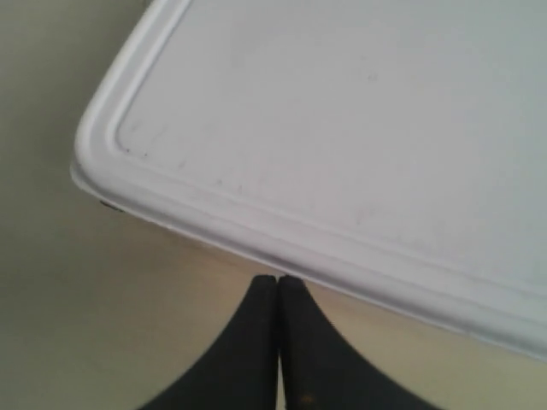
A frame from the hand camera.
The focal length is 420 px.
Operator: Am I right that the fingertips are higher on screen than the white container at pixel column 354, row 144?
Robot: No
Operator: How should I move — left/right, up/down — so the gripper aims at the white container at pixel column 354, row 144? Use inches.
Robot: Right 1.0 inches, up 1.6 inches
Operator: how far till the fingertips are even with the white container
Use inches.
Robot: Approx. 1.1 inches
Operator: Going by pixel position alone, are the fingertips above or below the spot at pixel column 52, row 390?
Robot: Above
